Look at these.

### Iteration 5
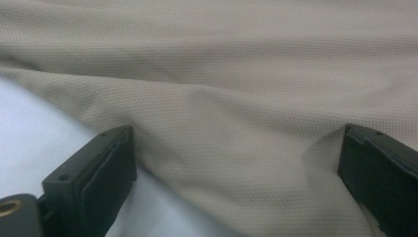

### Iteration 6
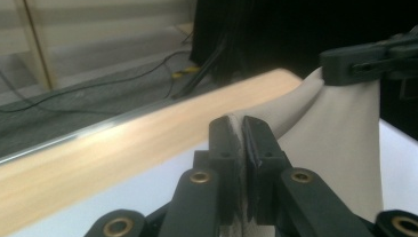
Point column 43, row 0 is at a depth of 109 cm.
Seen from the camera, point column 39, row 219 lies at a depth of 25 cm.
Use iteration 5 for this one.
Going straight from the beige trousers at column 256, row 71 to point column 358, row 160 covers 6 cm.
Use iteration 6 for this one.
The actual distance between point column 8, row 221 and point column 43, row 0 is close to 116 cm.
